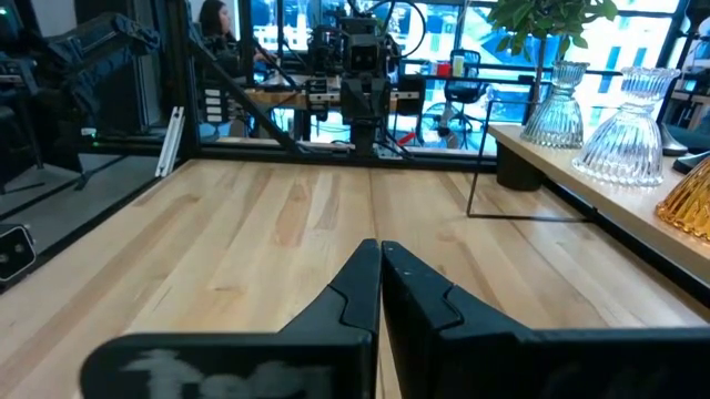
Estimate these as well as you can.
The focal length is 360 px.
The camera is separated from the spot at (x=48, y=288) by 35.7 cm.
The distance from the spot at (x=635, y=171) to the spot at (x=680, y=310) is 19.7 cm.
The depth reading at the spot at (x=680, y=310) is 37.8 cm.
